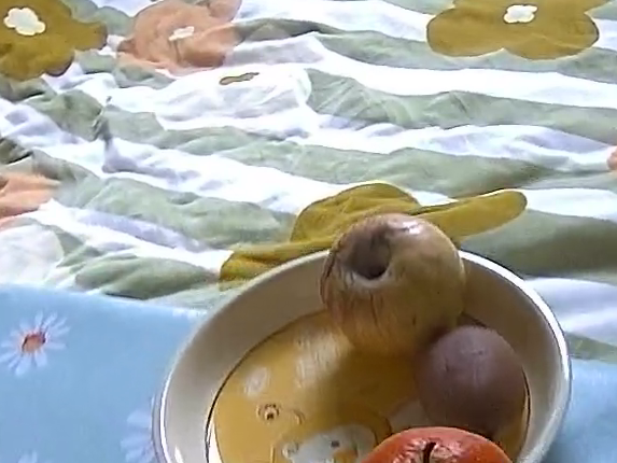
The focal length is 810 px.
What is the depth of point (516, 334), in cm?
39.7
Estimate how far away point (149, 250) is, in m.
0.849
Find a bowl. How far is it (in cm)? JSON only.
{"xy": [277, 319], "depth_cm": 43.7}
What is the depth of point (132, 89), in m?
1.164
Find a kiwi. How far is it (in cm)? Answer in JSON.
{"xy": [468, 373], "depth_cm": 35.6}
